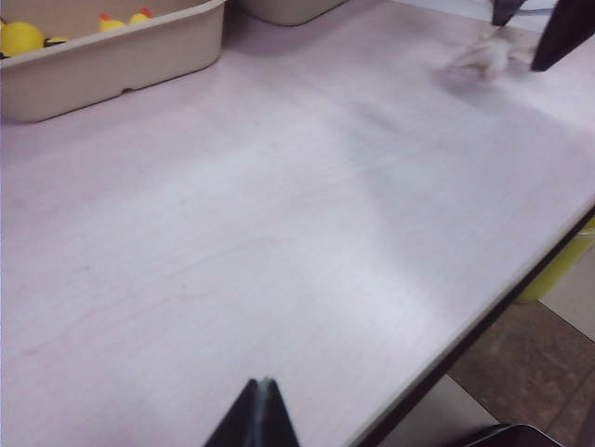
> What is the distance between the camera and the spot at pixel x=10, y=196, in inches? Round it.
9 in.
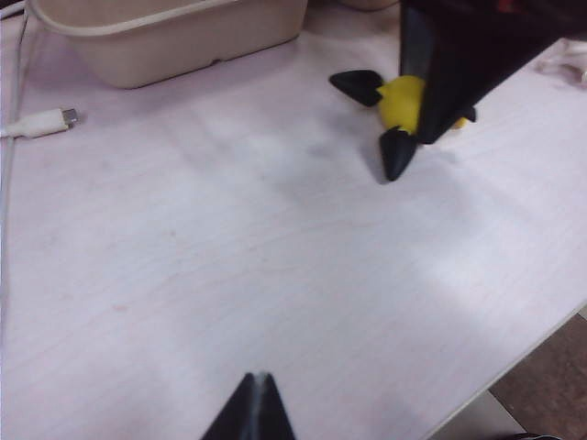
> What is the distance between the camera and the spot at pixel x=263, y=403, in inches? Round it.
3 in.
